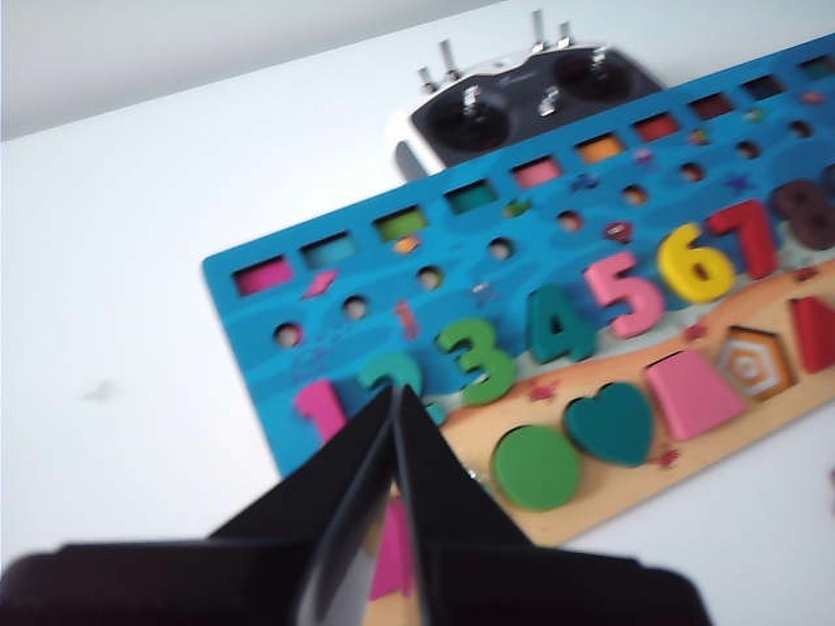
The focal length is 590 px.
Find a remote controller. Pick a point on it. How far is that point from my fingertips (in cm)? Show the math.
Where the fingertips would meet: pixel (402, 403), depth ≈ 13.7 cm
Remote controller: pixel (491, 104), depth ≈ 35.0 cm
Forward = object depth − fingertip depth = 35.0 − 13.7 = 21.3 cm
Right of the fingertips ≈ 4.4 cm
Down from the fingertips ≈ -14.6 cm
Distance = √(forward² + right² + down²) = √(21.3² + 4.4² + (-14.6)²) = 26.2 cm
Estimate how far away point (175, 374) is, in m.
0.313
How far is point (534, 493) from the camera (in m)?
0.240
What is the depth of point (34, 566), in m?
0.061
